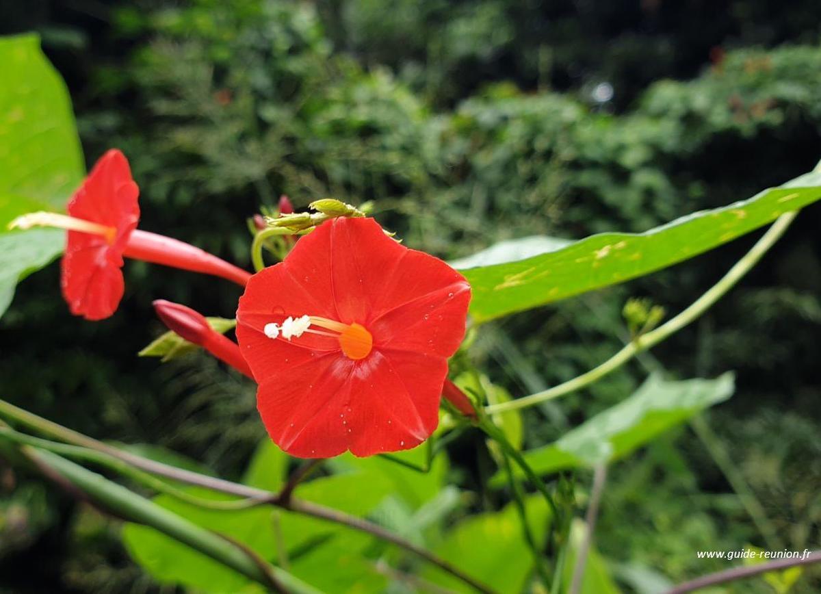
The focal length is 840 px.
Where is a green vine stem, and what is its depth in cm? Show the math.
Pixel: (664, 327)
Endpoints: (489, 413), (797, 213)
Span in the image = √((797 - 489)² + (413 - 213)²) = 367 px
True span ≈ 3.9 cm
Distance from the camera = focal length × true span / span in the image = 840 × 3.9 / 367 = 8.9 cm
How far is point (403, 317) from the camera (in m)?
0.063
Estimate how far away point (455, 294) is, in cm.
6.0
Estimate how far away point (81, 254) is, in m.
0.077
